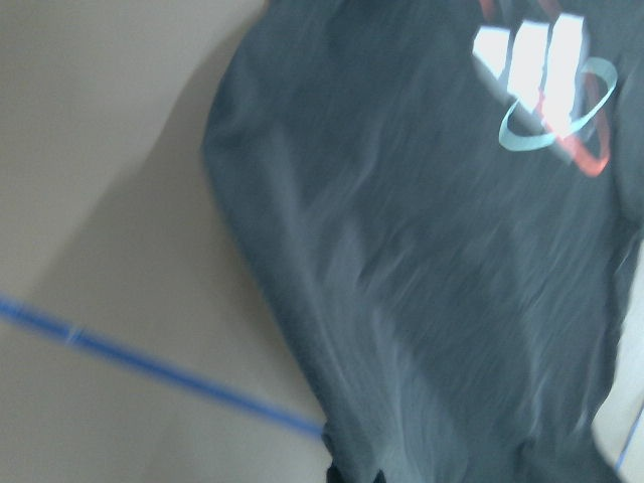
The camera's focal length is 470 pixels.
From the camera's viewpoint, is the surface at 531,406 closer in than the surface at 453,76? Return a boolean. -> false
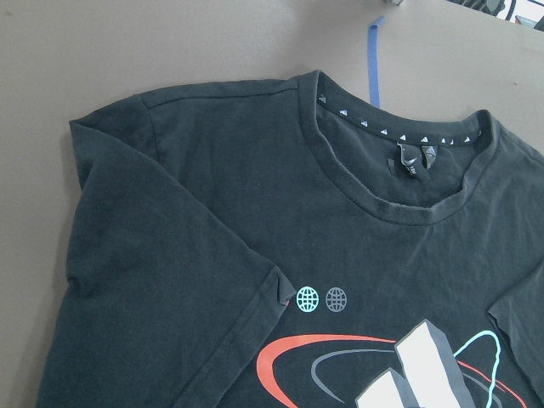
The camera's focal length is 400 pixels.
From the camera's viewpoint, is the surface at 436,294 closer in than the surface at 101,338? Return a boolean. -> false
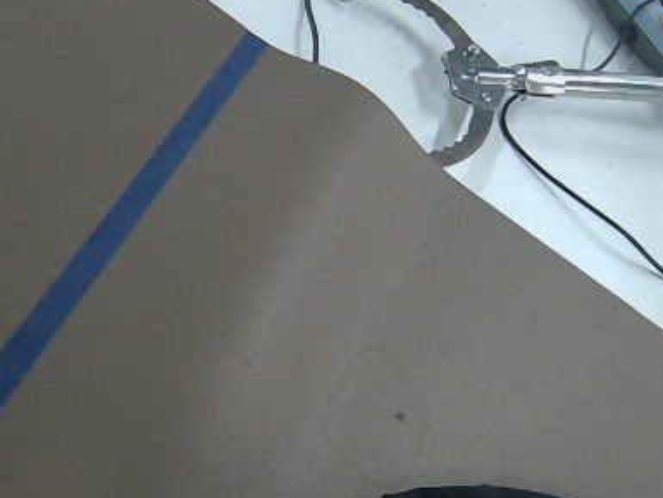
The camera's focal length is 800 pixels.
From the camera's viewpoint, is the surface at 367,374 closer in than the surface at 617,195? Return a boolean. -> true
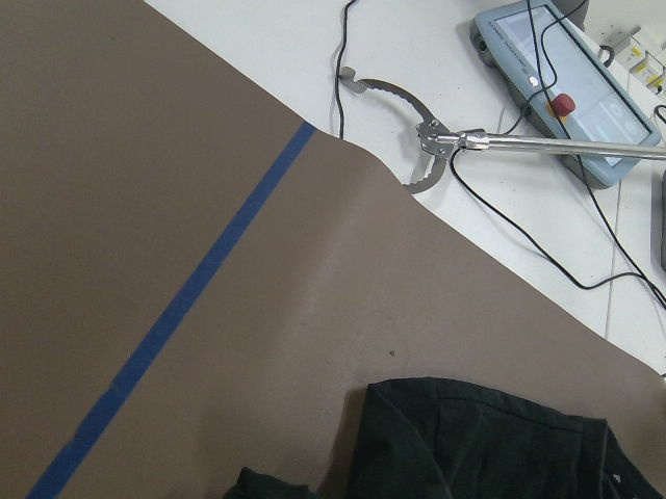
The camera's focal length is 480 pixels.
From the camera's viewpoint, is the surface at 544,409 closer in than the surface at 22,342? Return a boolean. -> false
